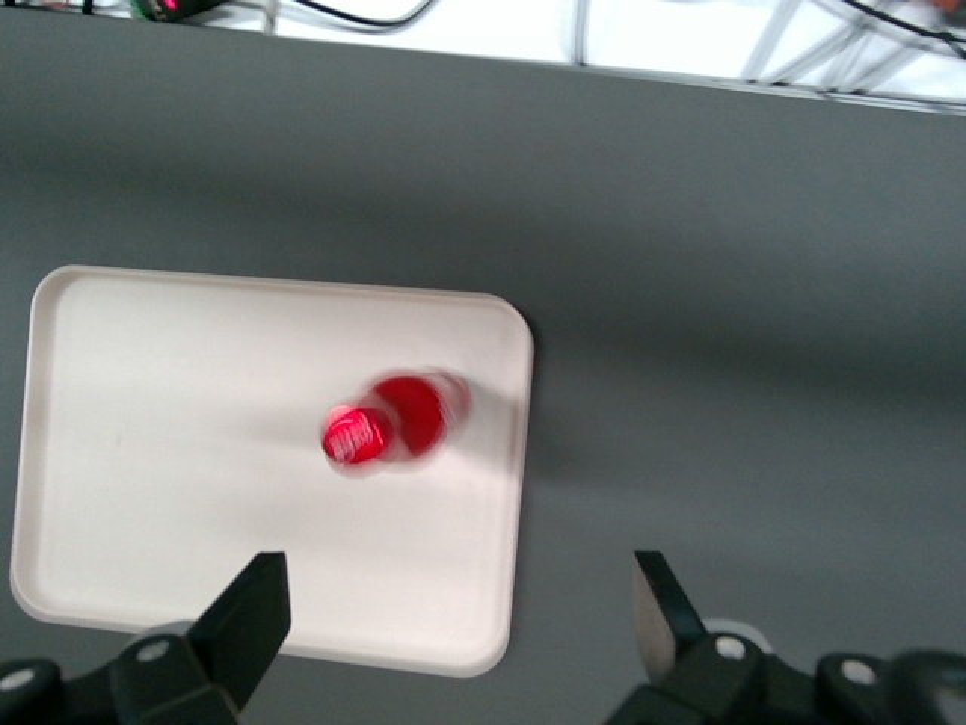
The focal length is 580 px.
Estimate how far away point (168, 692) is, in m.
0.082
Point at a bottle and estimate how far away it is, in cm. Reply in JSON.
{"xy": [408, 411], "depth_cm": 27.9}
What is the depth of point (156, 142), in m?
0.439
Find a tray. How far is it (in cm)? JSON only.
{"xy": [178, 393], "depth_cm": 43.7}
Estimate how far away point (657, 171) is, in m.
0.413
